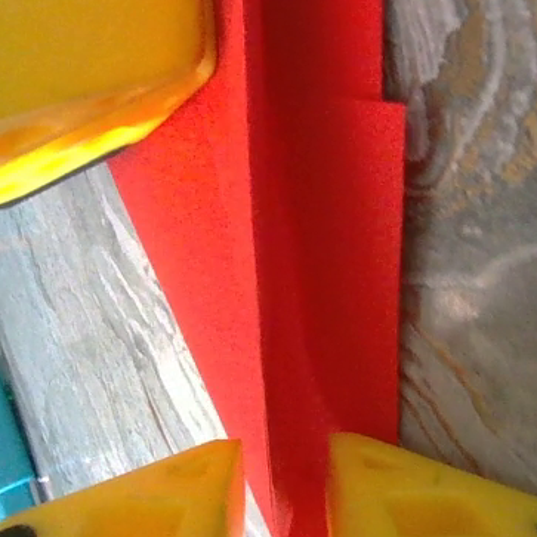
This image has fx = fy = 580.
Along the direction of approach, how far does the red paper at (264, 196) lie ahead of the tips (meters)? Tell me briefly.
The red paper is 0.016 m ahead.
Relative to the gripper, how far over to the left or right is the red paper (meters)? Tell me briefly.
0.004 m left.
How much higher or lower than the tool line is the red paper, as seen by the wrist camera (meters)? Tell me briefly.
Roughly 0.040 m up.
